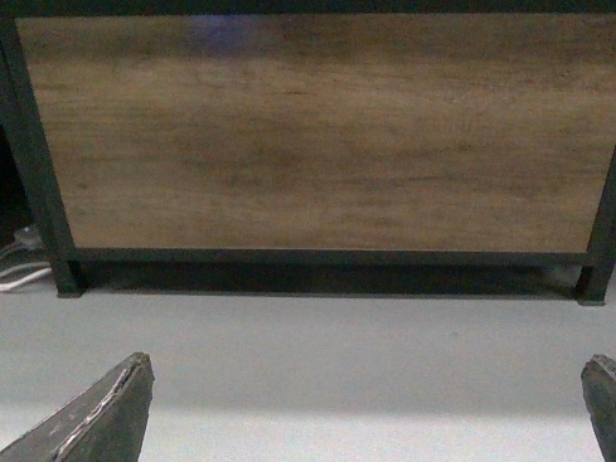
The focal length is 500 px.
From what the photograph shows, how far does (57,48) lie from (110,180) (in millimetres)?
227

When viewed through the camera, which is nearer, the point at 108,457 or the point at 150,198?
the point at 108,457

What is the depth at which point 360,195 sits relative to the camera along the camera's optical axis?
90.0 centimetres

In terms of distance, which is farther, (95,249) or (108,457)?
(95,249)

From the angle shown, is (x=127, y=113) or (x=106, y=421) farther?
(x=127, y=113)

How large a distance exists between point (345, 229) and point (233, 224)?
0.210 meters

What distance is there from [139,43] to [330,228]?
44.1cm

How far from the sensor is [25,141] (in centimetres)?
89.7

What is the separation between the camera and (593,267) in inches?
37.17

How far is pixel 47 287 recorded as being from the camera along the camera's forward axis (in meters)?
1.091

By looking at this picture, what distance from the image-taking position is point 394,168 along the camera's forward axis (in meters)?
0.872

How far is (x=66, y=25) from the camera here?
2.630ft

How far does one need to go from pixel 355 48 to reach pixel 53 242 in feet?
2.250

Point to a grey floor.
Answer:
(362, 317)

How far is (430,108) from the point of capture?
2.695ft

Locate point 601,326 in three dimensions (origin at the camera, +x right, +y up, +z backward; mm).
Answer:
(555, -181, -918)

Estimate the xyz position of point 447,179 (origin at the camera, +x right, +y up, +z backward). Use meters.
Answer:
(0.244, 0.090, -0.875)

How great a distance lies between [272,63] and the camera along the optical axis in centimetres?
80.7
